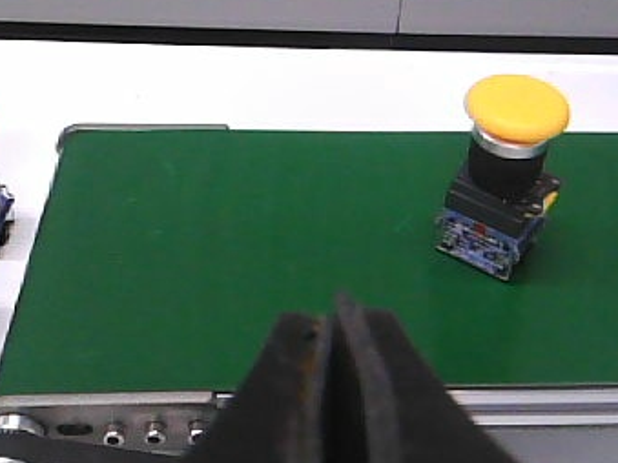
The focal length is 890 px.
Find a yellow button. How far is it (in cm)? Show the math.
Position in the image: (522, 110)
Edge pixels: (469, 92), (566, 125)
Span in pixels = sqrt((566 - 469)^2 + (125 - 92)^2) = 102 px
Real span ≈ 3.5 cm
Distance from the camera = focal length * real span / span in pixels = 890 * 3.5 / 102 = 30.5 cm
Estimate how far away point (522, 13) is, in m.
0.60
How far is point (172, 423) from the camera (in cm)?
30.8
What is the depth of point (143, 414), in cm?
30.5
